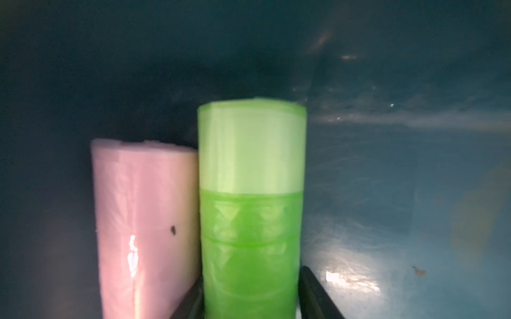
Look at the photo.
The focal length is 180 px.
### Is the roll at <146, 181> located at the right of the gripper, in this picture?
No

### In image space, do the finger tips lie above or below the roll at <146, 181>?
Below

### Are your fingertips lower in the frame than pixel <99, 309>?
No

